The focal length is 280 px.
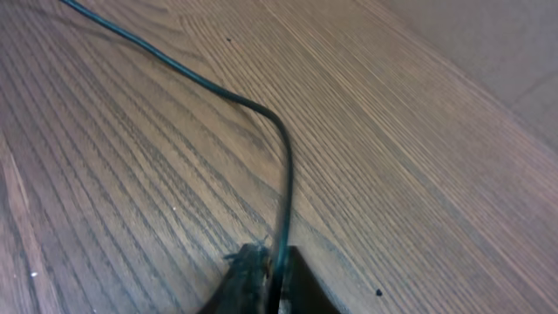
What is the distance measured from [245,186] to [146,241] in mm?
56

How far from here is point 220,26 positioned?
0.769 feet

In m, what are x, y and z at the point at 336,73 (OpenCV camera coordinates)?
(0.050, -0.070, 0.240)

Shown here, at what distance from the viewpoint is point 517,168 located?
9.11 inches

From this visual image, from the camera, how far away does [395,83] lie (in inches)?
10.01

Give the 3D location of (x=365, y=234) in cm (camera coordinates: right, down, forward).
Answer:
(5.1, 4.5, 16.2)

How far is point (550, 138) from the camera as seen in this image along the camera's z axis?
0.267 meters

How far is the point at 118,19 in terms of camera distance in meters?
0.207

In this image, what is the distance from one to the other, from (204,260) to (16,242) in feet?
0.255

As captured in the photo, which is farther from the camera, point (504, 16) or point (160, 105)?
point (504, 16)

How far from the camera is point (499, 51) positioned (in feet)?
0.898

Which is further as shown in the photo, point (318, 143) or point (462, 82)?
point (462, 82)

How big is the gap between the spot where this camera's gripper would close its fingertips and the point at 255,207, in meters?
0.061

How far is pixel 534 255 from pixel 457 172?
68 mm

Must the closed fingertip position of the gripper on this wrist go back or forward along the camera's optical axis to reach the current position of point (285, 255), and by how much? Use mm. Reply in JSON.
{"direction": "forward", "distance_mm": 48}

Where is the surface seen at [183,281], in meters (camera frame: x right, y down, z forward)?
(-0.042, 0.056, 0.125)

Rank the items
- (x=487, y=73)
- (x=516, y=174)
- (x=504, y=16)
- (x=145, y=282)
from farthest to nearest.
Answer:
(x=487, y=73) > (x=504, y=16) > (x=516, y=174) > (x=145, y=282)

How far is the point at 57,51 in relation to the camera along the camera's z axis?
17.7 centimetres

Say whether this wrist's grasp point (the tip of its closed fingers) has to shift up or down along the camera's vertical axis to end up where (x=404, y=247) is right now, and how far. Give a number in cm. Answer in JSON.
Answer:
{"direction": "down", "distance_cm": 1.9}

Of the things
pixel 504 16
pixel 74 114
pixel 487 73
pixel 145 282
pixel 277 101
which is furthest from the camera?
pixel 487 73

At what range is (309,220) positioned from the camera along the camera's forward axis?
0.158 m

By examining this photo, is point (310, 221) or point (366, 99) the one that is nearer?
point (310, 221)

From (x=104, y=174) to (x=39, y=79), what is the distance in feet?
0.251

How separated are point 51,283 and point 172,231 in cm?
4.9

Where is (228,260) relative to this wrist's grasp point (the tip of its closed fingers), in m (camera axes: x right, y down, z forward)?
(-0.023, 0.015, 0.040)

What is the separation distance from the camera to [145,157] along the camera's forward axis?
153 millimetres

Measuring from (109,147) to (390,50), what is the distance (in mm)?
265
